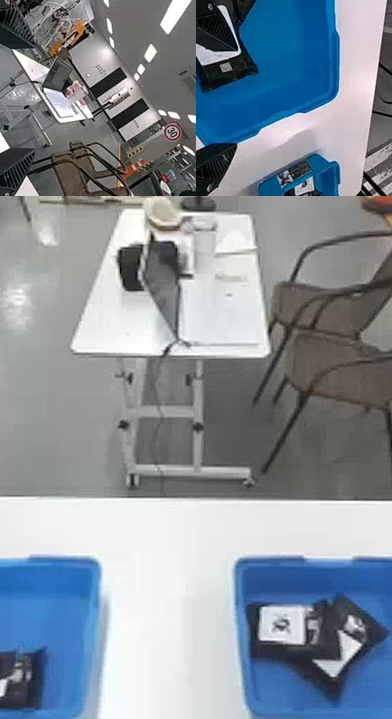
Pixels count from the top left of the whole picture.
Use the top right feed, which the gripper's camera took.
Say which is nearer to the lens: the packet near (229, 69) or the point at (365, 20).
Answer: The packet near (229, 69)
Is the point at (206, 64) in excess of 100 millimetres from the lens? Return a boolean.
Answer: True
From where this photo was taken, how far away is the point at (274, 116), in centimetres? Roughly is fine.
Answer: Approximately 30 centimetres
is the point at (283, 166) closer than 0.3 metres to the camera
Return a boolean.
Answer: False
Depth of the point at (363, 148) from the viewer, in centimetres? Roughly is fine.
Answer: Approximately 64 centimetres
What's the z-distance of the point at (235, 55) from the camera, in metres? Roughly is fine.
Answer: Approximately 0.24 metres
